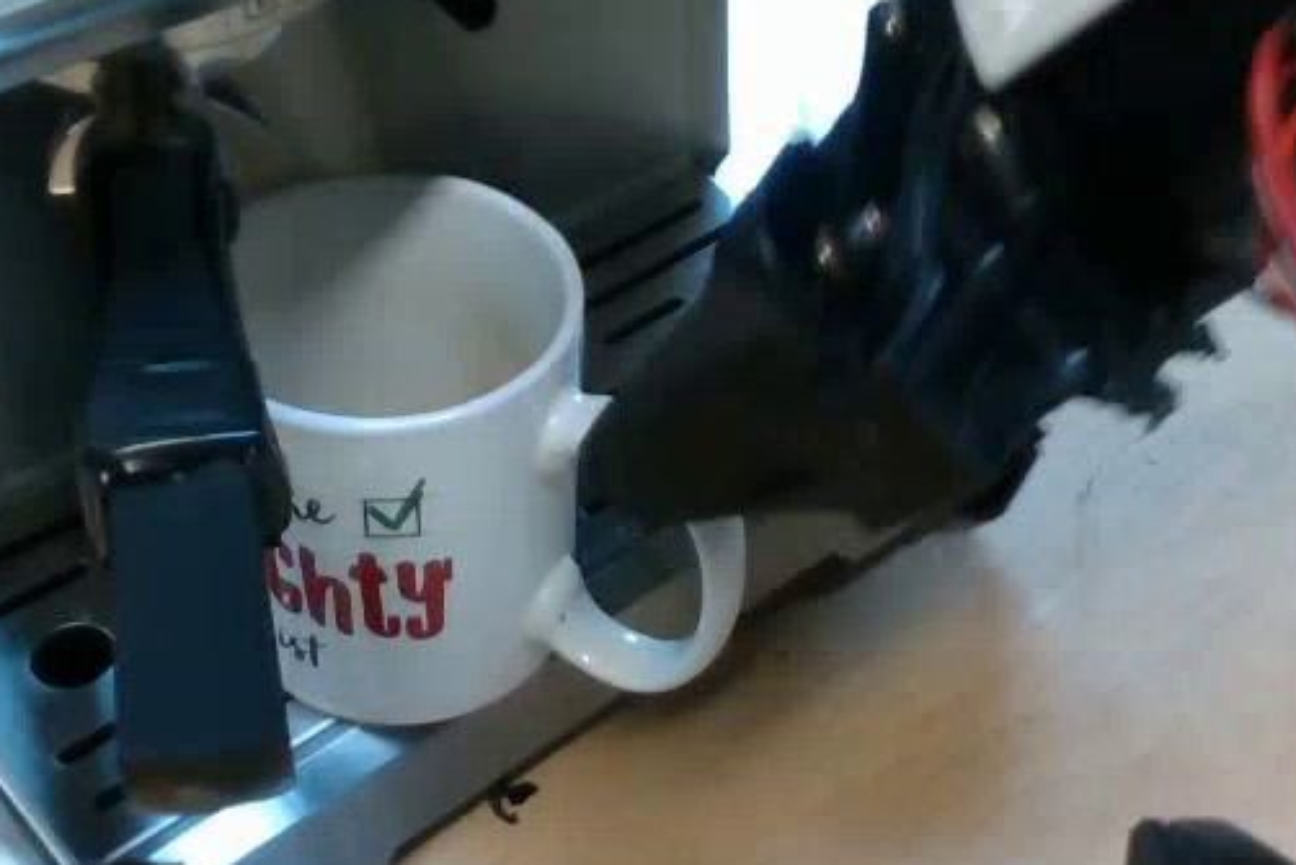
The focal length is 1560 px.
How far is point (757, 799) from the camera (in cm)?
41.5
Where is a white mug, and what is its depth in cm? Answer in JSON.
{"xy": [411, 303], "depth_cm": 34.6}
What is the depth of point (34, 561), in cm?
38.0
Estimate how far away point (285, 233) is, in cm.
32.7
